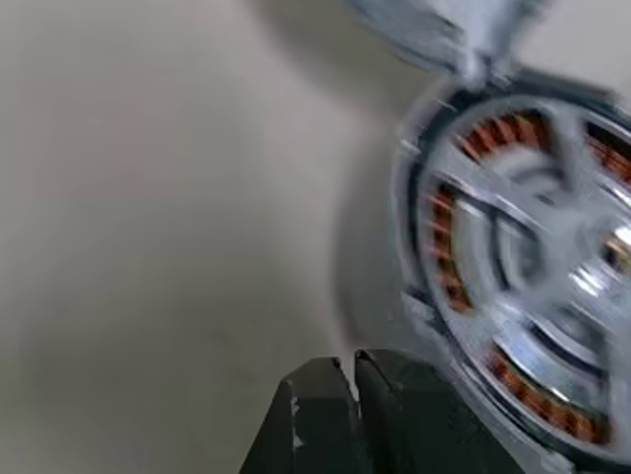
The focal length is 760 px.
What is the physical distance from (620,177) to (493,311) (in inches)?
1.99

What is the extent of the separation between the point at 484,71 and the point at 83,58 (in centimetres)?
8.1

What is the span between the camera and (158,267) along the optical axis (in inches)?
5.37

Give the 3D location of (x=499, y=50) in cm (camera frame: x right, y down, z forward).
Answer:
(3.8, -3.9, 16.3)

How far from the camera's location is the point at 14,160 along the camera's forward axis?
0.133 m

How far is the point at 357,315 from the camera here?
152 mm

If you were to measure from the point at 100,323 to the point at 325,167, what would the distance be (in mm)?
60

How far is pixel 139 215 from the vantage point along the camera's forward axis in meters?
0.139

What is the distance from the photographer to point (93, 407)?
4.78 inches

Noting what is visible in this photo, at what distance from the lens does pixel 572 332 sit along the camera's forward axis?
148 mm

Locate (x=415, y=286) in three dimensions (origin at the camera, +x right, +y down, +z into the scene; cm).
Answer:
(1.7, 0.9, 13.4)

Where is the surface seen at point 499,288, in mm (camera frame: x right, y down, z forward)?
(34, 10, 144)

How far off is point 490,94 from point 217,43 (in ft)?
0.191

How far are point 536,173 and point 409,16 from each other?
0.041 metres

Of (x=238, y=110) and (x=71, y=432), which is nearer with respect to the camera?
(x=71, y=432)

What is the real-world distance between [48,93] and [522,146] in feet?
0.311

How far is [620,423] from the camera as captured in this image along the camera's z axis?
0.141m

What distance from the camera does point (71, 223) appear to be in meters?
0.133

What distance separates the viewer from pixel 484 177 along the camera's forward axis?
0.500 ft

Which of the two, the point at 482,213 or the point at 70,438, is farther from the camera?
the point at 482,213
